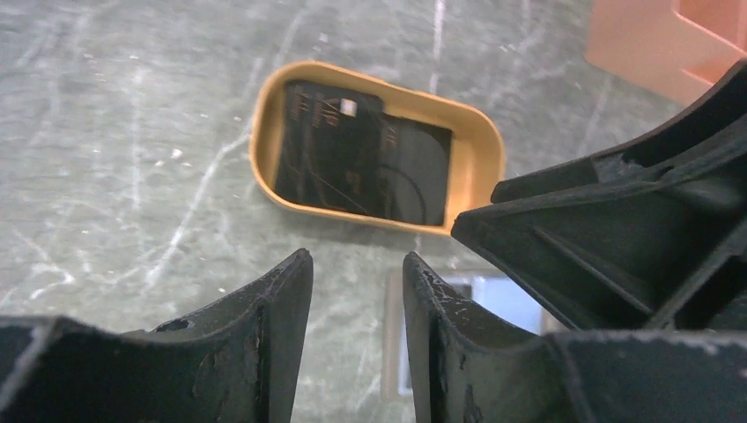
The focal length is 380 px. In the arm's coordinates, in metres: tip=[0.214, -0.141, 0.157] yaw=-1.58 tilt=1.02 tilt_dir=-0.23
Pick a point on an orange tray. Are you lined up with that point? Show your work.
Orange tray: at (478, 152)
Where the gripper would land if lowered straight down: (296, 253)
Gap right in the picture ≈ 0.147 m
Gap up in the picture ≈ 0.088 m
Picture right, in the arm's axes = (cos(yaw), sin(yaw)) = (cos(-1.58), sin(-1.58)) = (-0.009, -1.000)
Picture up, in the arm's axes = (-sin(yaw), cos(yaw)) = (1.000, -0.009)
Move = gap right * picture right + gap up * picture up = 0.147 * (-0.009, -1.000) + 0.088 * (1.000, -0.009) = (0.087, -0.148) m
New position = tip + move = (0.214, -0.141) + (0.087, -0.148) = (0.301, -0.289) m
Length of the move = sqrt(0.087^2 + (-0.148)^2) = 0.172 m
Lined up (within 0.02 m)? 0.172 >= 0.02, so no
